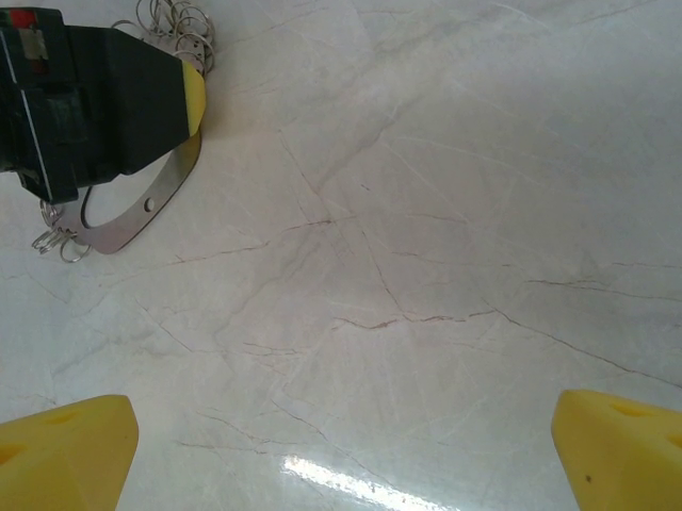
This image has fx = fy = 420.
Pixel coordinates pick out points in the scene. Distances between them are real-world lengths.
Operator: Give an estimate of the distance between point (87, 357) and point (667, 381).
Robot: Approximately 30.0 cm.
Operator: How far off is point (551, 39) from whoever took this picture?
Robot: I'd estimate 15.8 cm.
Operator: Of point (87, 357) and point (667, 381), which is a longer way from the camera?
Robot: Point (87, 357) is more distant.
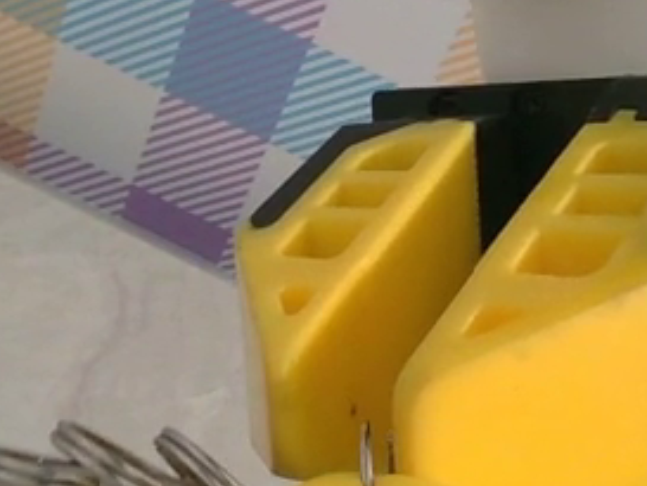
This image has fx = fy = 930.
Operator: Give an estimate of the distance between point (302, 411) and point (579, 337).
Robot: Approximately 3.3 cm.
Operator: How far off is point (385, 79) from whoever took this picture?
Robot: I'd estimate 64.6 cm.
Operator: Of point (394, 269) and point (555, 463), which is a longer way from the camera?
Robot: Point (394, 269) is more distant.
